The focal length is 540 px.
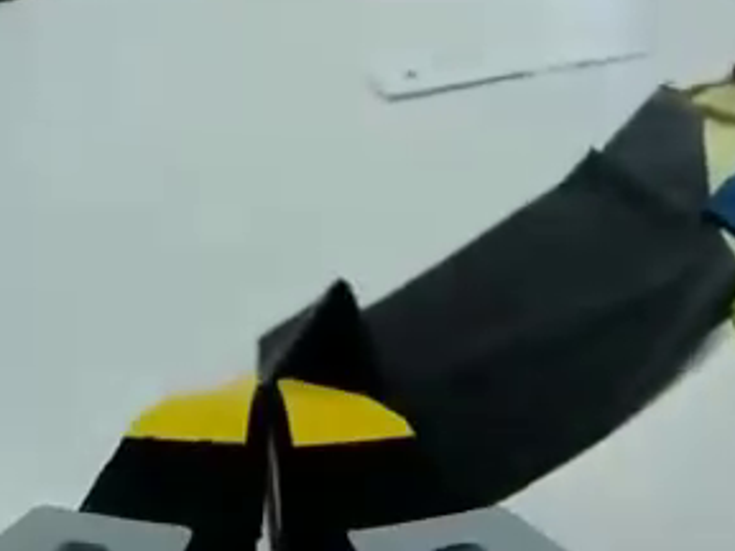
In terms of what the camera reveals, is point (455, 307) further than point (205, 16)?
No

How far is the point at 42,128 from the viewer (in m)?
0.38

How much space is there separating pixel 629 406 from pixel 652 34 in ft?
1.45

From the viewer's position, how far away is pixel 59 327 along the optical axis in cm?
23.8

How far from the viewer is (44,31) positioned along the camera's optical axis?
21.93 inches

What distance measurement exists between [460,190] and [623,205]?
0.327 feet

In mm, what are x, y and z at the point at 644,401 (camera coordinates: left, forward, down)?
(-120, 209, 60)

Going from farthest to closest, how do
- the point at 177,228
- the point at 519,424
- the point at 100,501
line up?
the point at 177,228
the point at 519,424
the point at 100,501

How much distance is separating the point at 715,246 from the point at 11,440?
1.185 ft

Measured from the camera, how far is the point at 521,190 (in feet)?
1.01

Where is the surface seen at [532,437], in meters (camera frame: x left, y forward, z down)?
(-0.066, 0.203, 0.066)

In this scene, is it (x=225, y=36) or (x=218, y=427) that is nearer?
(x=218, y=427)

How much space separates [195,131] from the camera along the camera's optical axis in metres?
0.36

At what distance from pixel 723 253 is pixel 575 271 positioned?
0.09 metres

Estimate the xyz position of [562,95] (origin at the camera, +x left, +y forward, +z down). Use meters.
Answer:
(-0.156, 0.386, -0.130)

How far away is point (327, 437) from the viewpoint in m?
0.09

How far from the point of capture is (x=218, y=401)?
101mm

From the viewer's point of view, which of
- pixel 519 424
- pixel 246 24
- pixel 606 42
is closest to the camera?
pixel 519 424

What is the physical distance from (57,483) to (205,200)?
18.6 cm

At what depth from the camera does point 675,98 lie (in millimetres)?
370

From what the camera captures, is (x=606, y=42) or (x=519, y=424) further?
(x=606, y=42)

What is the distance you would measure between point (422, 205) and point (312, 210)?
0.202 feet

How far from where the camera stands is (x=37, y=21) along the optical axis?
59.3 centimetres
